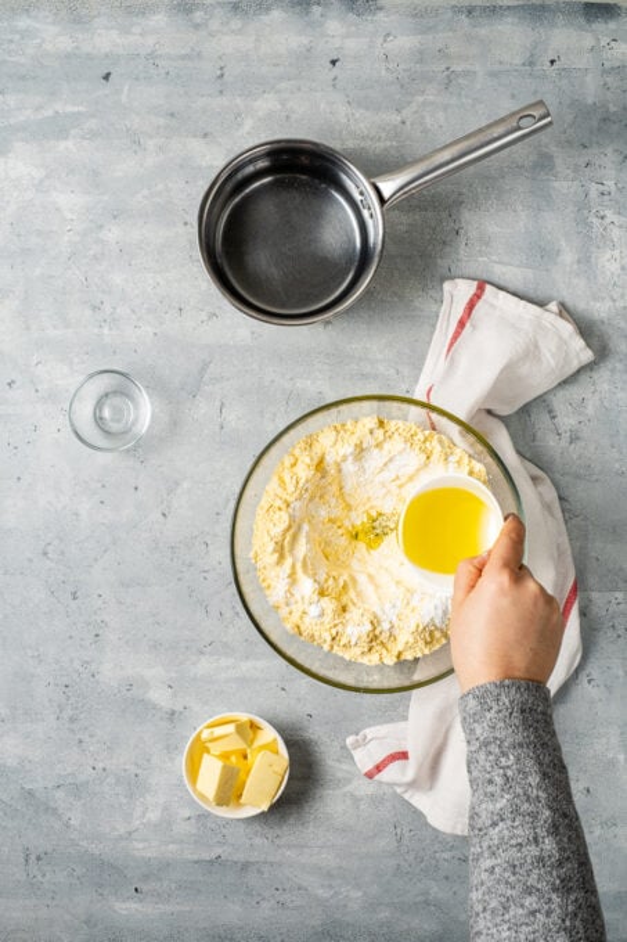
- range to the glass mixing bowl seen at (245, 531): 1092 millimetres
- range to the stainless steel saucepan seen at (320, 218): 1122 millimetres
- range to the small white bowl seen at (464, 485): 1047 millimetres
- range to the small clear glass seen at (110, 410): 1145 millimetres
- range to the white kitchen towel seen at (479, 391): 1105 millimetres
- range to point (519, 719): 938 millimetres
